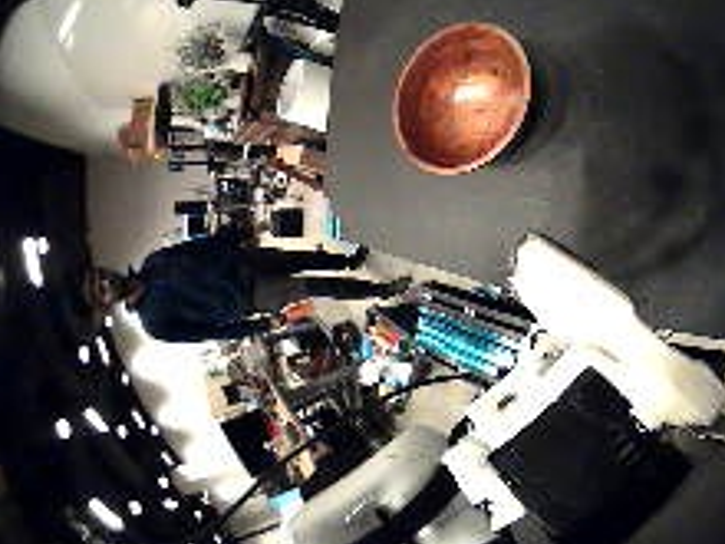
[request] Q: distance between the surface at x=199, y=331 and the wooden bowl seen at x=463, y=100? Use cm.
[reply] 146.2 centimetres
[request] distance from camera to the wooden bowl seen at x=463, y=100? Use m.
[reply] 0.292 metres
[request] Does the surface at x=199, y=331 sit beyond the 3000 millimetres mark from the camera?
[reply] no
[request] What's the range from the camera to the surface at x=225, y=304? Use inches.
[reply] 49.8 inches
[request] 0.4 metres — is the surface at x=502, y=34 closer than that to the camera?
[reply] yes
